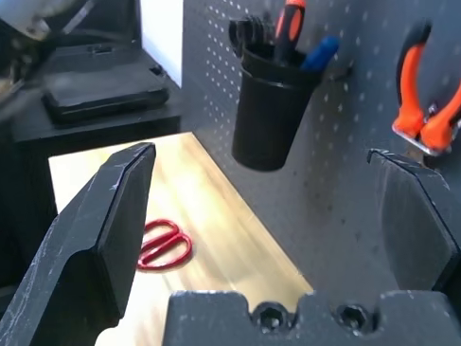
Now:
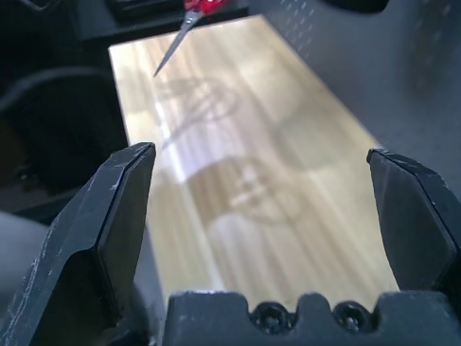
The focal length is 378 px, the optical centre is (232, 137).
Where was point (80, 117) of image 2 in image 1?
[7, 215]
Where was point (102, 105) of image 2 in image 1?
[34, 206]
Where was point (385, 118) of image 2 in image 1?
[293, 235]
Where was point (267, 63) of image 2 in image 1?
[197, 177]
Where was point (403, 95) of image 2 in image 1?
[304, 218]
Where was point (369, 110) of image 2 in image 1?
[281, 226]
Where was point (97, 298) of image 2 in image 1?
on the gripper
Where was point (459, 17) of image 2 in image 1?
[336, 170]
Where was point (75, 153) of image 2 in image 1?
out of view
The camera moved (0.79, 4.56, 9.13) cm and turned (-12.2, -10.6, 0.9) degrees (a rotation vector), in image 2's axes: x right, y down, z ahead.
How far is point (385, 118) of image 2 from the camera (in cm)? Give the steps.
Match in image 1: (293, 235)
Lens distortion: small
With the camera's turn undone = (293, 235) rotated by (12.2, 10.6, -0.9) degrees = (366, 153)
Disparity in y = 153 - 118 = 35 px
Pixels from centre = 153 - 137 = 16 px
Depth = (focal length · move down - pixels from centre · move ahead) / disparity = (378 · 4.56 - 16 · 9.13) / 35 = (1723.68 - 146.08) / 35 = 1577.6 / 35 = 45.1 cm
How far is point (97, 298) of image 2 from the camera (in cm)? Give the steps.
Match in image 1: it moves with the camera, so can't triangulate
Depth ≈ 8.7 cm
